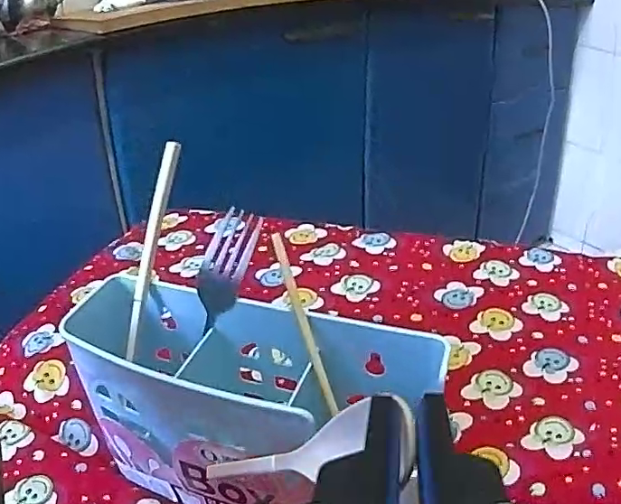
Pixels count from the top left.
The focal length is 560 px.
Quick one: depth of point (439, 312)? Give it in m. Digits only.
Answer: 0.433
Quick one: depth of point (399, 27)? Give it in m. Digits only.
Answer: 0.953
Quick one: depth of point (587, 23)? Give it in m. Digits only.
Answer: 1.287
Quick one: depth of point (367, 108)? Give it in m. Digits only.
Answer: 0.992
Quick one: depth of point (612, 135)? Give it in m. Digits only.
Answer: 1.355
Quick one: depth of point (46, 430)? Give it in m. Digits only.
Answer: 0.366
